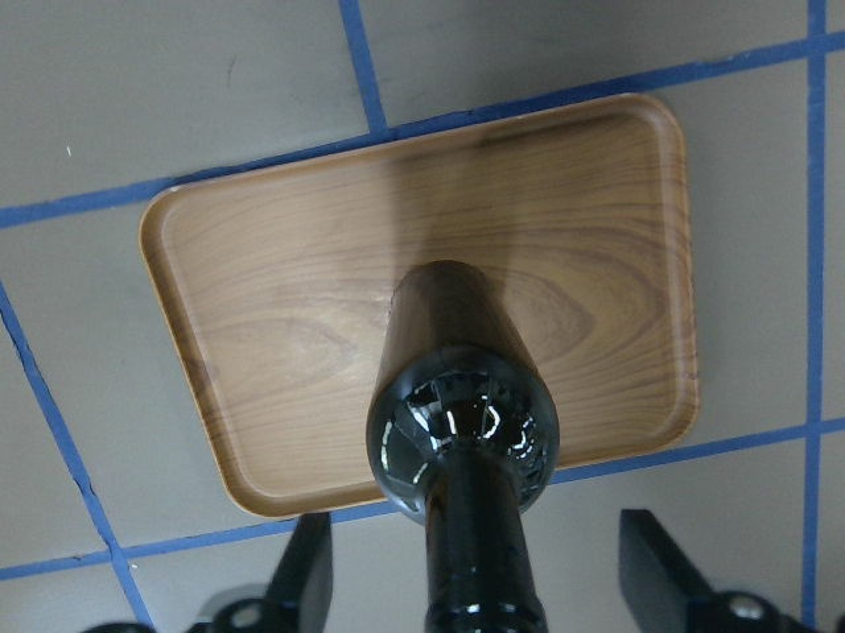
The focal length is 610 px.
pointing line of jaws within 5 centimetres of the tray at <277, 264>
[A] No [B] Yes
Answer:
A
Going 10 centimetres along the direction the fingers point: short of the tray at <277, 264> still?
[A] No [B] Yes
Answer:
B
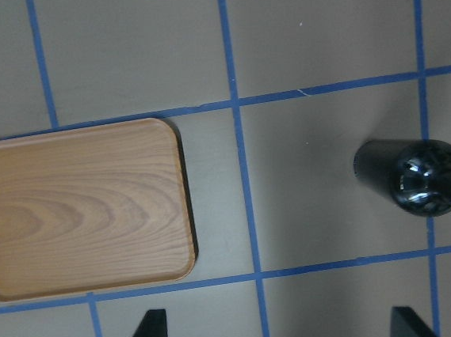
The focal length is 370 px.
Going 10 centimetres along the direction the fingers point: short of the tray at <91, 215> still?
[A] No [B] Yes
Answer:
B
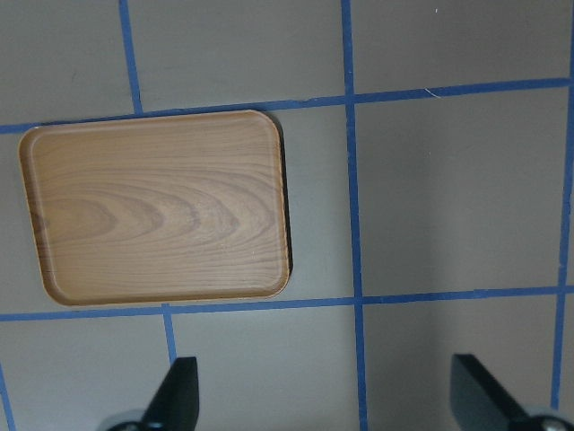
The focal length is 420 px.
Going 20 centimetres along the direction the fingers point: short of the tray at <152, 208> still?
[A] No [B] Yes
Answer:
B
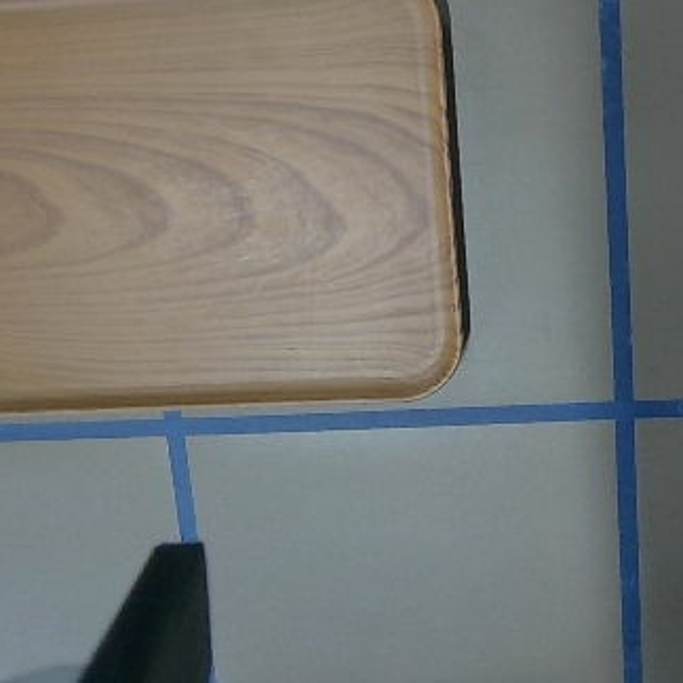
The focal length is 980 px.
Going 30 centimetres along the direction the fingers point: short of the tray at <152, 190> still?
[A] No [B] Yes
Answer:
B
